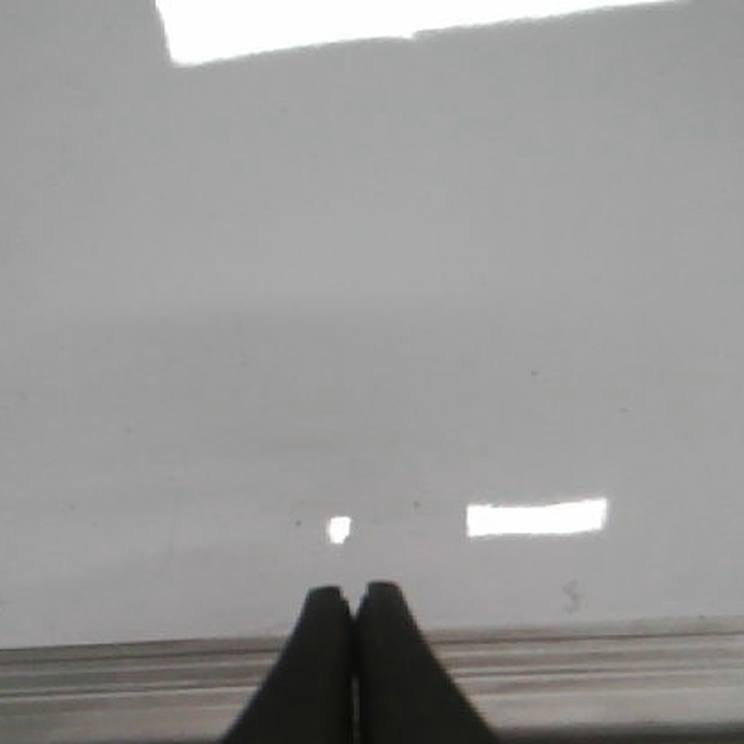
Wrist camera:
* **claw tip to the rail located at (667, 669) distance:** 7.3 cm.
